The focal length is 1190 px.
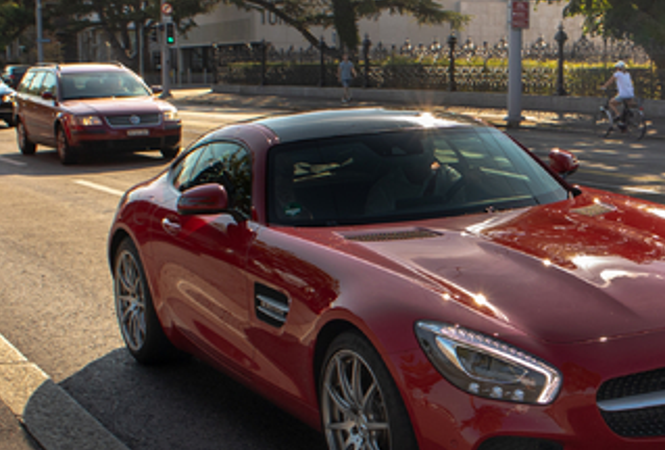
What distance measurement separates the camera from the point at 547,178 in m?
5.71

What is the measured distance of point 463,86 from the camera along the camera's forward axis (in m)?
40.5

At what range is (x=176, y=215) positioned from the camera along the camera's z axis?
5982 millimetres

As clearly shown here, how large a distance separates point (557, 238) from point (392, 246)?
2.15 feet

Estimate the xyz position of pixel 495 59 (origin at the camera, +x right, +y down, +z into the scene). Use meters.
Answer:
(5.38, -5.48, 39.35)

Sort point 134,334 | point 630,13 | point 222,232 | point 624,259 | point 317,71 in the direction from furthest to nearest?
point 317,71
point 630,13
point 134,334
point 222,232
point 624,259

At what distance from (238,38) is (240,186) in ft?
253

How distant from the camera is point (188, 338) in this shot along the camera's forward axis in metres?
5.85

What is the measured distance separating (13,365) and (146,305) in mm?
851

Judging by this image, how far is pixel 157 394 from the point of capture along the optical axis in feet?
19.8

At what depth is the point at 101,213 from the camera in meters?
13.5

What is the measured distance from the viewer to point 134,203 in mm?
6688

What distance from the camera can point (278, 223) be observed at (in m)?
5.09

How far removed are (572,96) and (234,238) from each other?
30.4 meters

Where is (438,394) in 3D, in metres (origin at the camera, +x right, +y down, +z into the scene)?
(0.33, 0.54, 3.73)

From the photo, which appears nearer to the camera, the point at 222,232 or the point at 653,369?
the point at 653,369

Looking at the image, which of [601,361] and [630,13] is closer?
[601,361]

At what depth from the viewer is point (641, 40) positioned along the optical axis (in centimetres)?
3208

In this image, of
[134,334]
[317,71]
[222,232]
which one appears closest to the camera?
[222,232]

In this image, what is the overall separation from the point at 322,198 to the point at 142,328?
1.73 m

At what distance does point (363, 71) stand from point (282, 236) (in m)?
42.9

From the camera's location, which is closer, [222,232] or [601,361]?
[601,361]

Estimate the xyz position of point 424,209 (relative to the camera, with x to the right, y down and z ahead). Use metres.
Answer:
(0.40, -0.07, 5.18)
